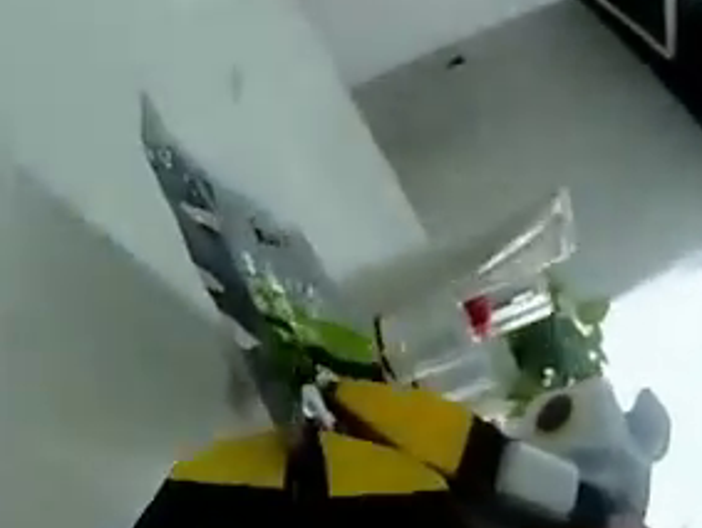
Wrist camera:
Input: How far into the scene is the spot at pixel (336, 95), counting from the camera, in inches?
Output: 39.1 in, roughly.
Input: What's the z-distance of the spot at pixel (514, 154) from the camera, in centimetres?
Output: About 291.8 cm from the camera.
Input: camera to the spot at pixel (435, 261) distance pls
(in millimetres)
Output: The depth is 237 mm.
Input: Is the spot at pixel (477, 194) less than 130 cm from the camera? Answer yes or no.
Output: no
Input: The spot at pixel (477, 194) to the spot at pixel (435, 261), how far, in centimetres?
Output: Around 277.2 cm.
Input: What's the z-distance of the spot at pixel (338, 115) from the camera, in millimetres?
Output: Looks like 927 mm.
